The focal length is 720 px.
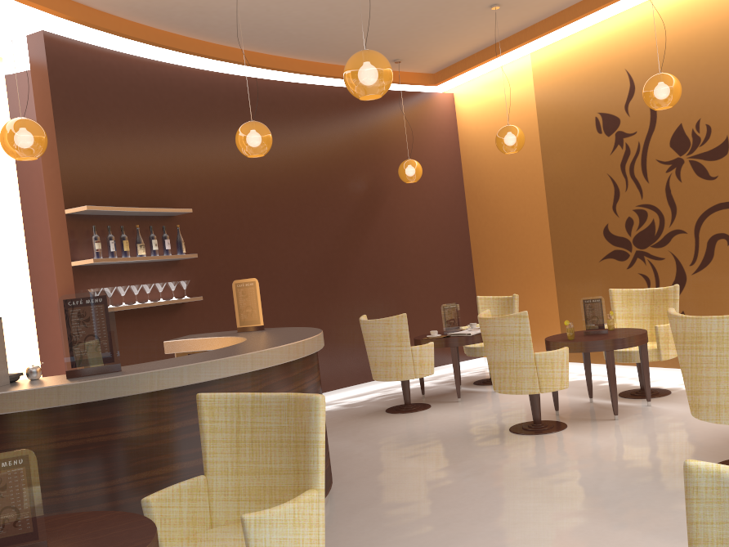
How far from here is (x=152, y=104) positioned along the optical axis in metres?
7.21

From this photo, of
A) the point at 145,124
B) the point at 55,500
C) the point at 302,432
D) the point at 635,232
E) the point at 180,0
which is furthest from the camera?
the point at 635,232

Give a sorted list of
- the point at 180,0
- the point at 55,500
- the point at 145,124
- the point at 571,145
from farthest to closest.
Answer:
the point at 571,145 > the point at 145,124 > the point at 180,0 > the point at 55,500

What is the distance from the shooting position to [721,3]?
6.68 metres

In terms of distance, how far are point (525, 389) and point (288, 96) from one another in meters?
4.69

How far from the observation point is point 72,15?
20.2ft

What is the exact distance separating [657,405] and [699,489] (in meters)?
5.41

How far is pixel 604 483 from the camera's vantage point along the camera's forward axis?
440 centimetres

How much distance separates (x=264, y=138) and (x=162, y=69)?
2189mm

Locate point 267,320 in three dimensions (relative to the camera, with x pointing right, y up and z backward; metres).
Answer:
(-1.08, -0.53, -8.12)

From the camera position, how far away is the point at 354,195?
29.8ft

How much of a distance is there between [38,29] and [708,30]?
6.09 metres

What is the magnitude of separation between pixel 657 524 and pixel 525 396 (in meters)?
3.79

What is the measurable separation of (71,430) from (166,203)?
411 centimetres

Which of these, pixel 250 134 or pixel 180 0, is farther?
pixel 180 0

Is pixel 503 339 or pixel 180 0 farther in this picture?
pixel 180 0

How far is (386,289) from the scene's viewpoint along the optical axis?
928 centimetres

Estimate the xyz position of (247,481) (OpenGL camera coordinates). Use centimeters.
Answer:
(-50, -89, -309)

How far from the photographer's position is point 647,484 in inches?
169

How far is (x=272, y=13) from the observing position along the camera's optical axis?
6.94m

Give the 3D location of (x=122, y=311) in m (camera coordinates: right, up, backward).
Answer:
(-2.21, -0.34, -6.65)

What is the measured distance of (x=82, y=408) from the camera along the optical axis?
11.3ft

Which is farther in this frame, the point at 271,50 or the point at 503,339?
the point at 271,50
